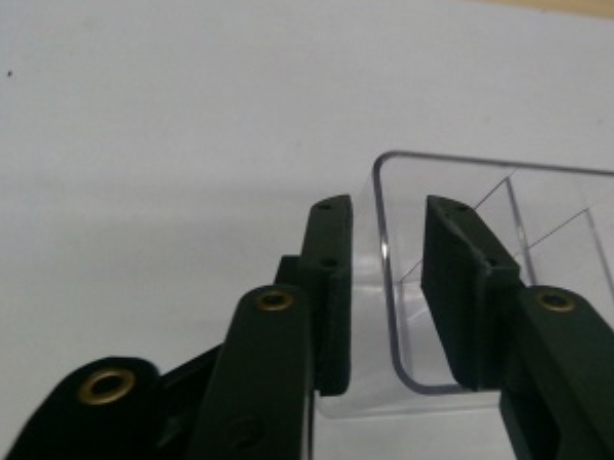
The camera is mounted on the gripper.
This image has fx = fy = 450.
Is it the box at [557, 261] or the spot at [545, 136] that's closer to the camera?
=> The box at [557, 261].
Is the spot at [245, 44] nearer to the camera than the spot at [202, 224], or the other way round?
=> The spot at [202, 224].
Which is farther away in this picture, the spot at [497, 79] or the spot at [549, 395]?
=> The spot at [497, 79].
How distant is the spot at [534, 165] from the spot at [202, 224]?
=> 19.8 centimeters.
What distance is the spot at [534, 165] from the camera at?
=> 26.0 centimeters.
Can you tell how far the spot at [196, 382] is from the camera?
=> 7.1 centimeters.
